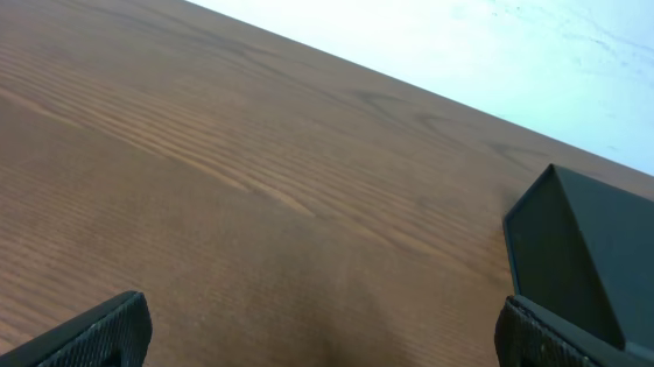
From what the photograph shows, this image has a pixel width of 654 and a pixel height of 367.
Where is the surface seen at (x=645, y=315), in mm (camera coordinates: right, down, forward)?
(194, 80, 233)

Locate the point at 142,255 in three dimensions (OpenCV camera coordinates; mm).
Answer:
(-125, 49, 254)

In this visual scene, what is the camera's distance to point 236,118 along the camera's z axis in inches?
15.68

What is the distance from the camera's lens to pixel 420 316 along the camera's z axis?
0.284 m

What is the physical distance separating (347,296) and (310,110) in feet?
0.812

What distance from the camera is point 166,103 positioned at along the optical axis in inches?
15.05

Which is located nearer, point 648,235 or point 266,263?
point 266,263

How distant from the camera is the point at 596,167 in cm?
57.0

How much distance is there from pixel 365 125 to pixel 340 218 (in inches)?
6.65

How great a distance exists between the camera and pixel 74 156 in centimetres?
29.8

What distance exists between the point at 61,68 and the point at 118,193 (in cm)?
19.1

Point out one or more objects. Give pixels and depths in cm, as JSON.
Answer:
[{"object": "container", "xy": [610, 260], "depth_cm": 26.3}]

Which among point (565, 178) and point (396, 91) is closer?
point (565, 178)

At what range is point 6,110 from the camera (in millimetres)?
314

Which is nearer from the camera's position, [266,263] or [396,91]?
[266,263]

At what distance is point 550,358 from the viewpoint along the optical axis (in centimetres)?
7.5

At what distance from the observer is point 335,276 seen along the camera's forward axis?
0.288m

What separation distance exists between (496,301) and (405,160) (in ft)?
0.584
